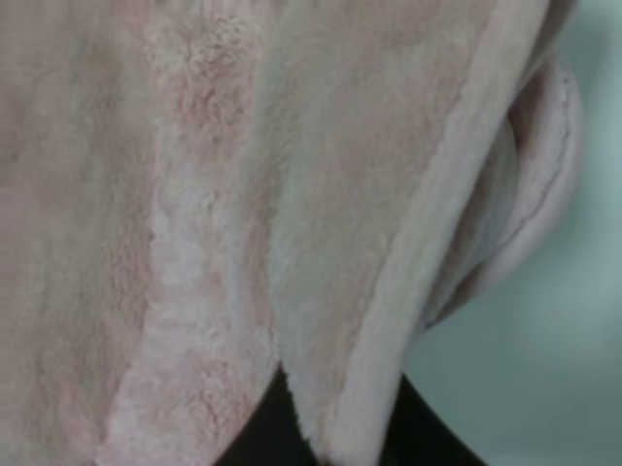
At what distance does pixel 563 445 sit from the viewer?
23.8 centimetres

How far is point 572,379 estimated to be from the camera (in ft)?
0.77

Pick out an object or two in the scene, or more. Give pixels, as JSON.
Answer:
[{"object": "thick stitched pink hem", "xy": [388, 331]}]

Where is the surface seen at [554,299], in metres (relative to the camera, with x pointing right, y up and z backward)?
(0.093, -0.025, -0.229)

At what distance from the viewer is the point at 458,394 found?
232mm

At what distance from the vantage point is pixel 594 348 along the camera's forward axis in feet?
0.77

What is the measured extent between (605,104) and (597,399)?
0.375 feet

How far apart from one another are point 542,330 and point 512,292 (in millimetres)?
20

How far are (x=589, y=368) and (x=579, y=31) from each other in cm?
12.8

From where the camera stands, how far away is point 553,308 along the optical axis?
0.23m

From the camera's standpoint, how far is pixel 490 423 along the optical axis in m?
0.23

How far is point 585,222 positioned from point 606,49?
0.06 meters

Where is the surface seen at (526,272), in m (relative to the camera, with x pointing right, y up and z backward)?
(0.081, -0.014, -0.227)

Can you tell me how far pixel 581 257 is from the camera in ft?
0.75

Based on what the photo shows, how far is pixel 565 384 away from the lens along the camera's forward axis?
236mm
